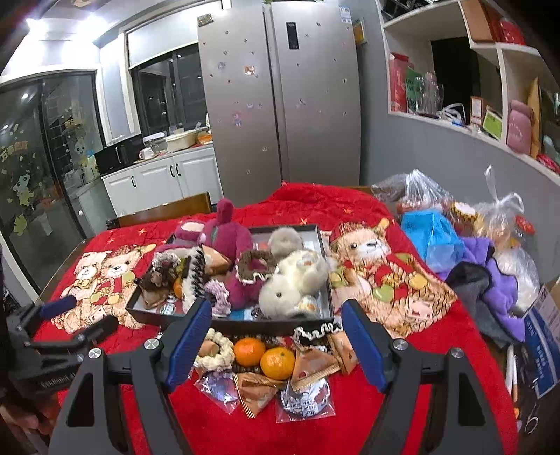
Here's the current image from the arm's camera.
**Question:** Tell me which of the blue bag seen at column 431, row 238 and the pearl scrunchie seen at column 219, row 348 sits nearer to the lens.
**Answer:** the pearl scrunchie

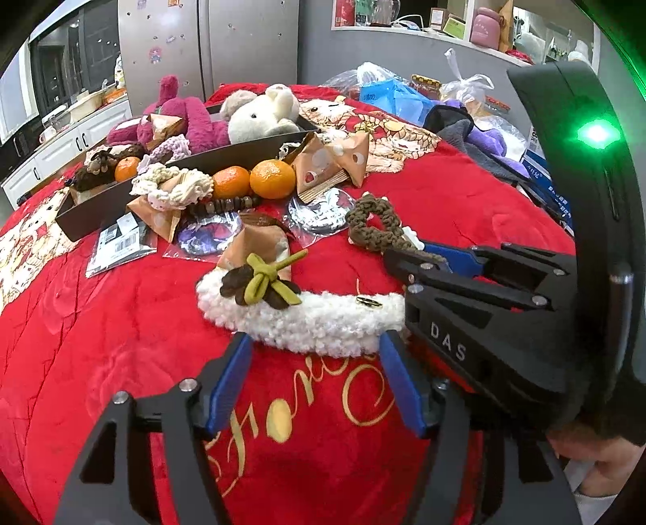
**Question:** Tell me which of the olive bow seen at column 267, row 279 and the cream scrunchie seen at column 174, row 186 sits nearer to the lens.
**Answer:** the olive bow

